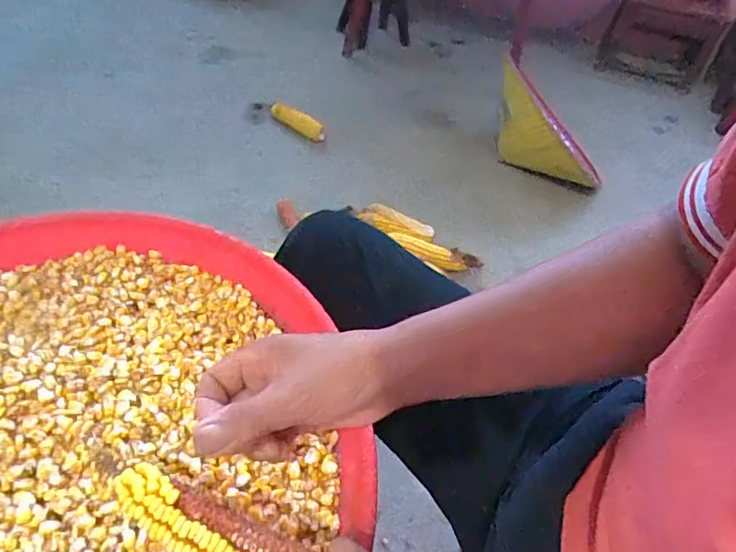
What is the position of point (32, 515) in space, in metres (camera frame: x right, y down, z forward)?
(-0.222, 0.158, 0.335)

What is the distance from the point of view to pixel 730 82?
6.578ft

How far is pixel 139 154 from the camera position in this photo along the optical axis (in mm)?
1365

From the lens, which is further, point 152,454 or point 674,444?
point 152,454

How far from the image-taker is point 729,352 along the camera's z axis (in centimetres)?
21.0

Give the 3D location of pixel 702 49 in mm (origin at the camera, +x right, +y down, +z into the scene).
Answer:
(1402, -950, 2159)

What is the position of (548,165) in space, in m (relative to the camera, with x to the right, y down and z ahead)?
(0.511, -0.313, 1.453)

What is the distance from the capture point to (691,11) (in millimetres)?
2162

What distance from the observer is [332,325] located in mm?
427

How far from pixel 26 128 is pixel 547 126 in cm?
137.8

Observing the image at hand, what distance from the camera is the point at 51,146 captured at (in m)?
1.291

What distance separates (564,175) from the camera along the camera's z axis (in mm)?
1461

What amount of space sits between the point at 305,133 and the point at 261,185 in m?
0.203

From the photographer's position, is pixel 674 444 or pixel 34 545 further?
pixel 34 545

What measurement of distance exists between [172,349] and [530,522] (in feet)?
1.012

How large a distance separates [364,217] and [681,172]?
1.288 meters

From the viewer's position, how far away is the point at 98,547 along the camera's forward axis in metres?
0.323

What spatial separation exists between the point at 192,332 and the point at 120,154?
111.9cm

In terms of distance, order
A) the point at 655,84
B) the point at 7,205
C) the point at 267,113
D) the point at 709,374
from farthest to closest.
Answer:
the point at 655,84 → the point at 267,113 → the point at 7,205 → the point at 709,374

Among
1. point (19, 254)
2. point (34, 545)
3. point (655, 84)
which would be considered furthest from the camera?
point (655, 84)

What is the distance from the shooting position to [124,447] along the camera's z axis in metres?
0.369

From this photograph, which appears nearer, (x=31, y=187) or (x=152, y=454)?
(x=152, y=454)

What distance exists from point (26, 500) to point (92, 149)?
4.118ft
